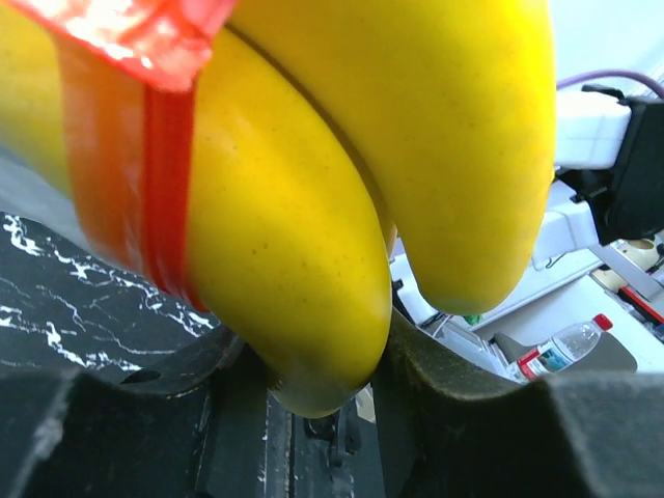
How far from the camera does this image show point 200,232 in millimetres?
63

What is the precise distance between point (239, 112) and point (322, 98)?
1.4 centimetres

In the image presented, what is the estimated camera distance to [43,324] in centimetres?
32.3

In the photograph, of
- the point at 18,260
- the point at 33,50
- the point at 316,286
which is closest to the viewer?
the point at 33,50

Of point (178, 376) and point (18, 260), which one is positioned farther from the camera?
point (18, 260)

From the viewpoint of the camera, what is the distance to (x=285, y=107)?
64 millimetres

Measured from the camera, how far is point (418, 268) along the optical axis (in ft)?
0.31

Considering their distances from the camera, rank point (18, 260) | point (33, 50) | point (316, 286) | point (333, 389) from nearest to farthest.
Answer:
point (33, 50)
point (316, 286)
point (333, 389)
point (18, 260)

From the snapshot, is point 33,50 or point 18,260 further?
point 18,260

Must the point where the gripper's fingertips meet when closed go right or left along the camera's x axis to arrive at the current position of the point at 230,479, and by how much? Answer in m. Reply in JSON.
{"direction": "left", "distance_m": 0.018}

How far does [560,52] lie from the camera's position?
592 mm

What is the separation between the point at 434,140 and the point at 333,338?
0.137ft

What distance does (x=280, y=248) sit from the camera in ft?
0.21

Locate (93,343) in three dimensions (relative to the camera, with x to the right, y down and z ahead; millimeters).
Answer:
(-193, 77, 337)

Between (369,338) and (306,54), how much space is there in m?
0.06

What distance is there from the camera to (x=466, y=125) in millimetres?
63

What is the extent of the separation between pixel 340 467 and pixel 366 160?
1.305ft

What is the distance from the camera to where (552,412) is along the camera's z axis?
0.112 feet

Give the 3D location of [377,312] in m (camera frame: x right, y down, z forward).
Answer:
(0.011, 0.013, 0.086)

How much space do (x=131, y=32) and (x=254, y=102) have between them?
1.8 cm

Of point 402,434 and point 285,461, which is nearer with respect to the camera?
point 402,434

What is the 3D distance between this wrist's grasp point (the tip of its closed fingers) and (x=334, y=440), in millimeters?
318

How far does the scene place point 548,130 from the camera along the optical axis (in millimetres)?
67

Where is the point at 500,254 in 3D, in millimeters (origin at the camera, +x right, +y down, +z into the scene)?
(37, 1, 85)

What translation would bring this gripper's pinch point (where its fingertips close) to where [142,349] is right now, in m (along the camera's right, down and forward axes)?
(-0.162, 0.069, 0.214)

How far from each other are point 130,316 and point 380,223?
35.8 centimetres

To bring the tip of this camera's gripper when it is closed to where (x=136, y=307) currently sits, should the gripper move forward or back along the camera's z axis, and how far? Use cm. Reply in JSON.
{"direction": "forward", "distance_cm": 24.4}
